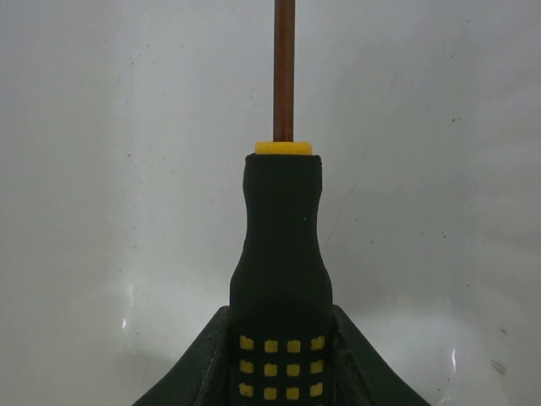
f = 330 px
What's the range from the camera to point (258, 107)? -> Around 12.6 cm.
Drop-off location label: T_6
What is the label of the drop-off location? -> The drop-off location is labelled T_6.
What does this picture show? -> A screwdriver with a black and yellow handle is at the gripper's dark fingers, over a shiny, pale grey surface with small dark specks.
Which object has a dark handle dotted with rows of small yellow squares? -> A screwdriver
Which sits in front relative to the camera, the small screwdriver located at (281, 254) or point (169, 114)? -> The small screwdriver located at (281, 254).
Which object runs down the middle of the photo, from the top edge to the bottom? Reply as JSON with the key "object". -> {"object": "screwdriver"}
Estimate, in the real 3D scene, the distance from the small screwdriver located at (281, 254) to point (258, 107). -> Around 7.3 cm.
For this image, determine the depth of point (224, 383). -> Around 5.7 cm.
